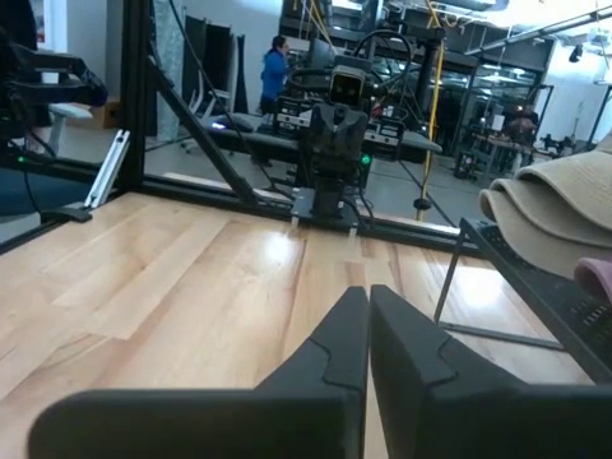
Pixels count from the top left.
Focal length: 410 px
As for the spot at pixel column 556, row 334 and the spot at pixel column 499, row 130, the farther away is the spot at pixel column 499, row 130.
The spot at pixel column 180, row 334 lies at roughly 15.9 in from the camera.
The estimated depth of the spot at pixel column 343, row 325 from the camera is 3.1 in.
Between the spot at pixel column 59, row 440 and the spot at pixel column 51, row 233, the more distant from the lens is the spot at pixel column 51, row 233.
